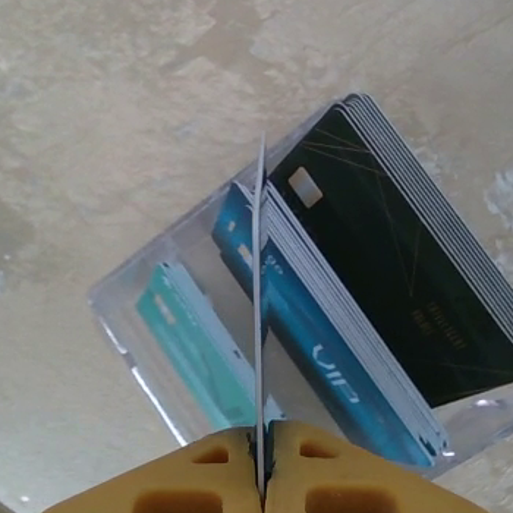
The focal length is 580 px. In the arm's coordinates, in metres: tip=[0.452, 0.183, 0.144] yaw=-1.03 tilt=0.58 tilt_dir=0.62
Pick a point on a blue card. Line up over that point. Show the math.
Blue card: at (309, 336)
Spot straight below the gripper: (286, 369)
Offset right in the picture: about 0.008 m
Offset up in the picture: about 0.015 m
Picture right, in the arm's axes = (cos(yaw), sin(yaw)) = (cos(-1.03), sin(-1.03)) = (0.515, -0.857)
Picture up, in the arm's axes = (-sin(yaw), cos(yaw)) = (0.857, 0.515)
Move = offset right * picture right + offset up * picture up = 0.008 * (0.515, -0.857) + 0.015 * (0.857, 0.515) = (0.017, 0.001) m
Goal = tip + move = (0.452, 0.183) + (0.017, 0.001) = (0.469, 0.184) m
Distance to move = sqrt(0.017^2 + 0.001^2) = 0.017 m
Lined up to begin with (within 0.02 m)? 0.017 < 0.02, so yes
